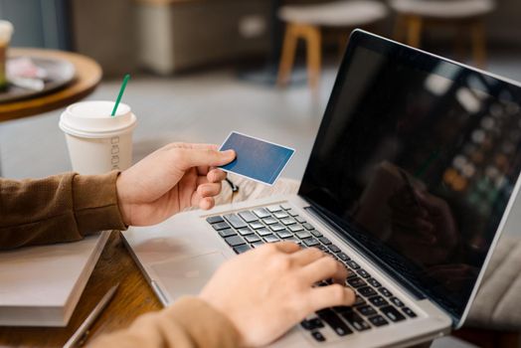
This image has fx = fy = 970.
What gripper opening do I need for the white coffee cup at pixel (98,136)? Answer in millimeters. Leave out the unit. 96
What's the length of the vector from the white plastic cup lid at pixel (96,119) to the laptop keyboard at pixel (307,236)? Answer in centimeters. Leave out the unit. 31.1
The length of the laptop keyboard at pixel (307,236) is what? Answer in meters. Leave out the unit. 0.243
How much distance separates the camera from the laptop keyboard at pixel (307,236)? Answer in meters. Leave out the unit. 1.126
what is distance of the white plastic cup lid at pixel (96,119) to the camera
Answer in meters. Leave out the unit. 1.220
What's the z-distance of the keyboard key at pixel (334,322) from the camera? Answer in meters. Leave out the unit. 0.961
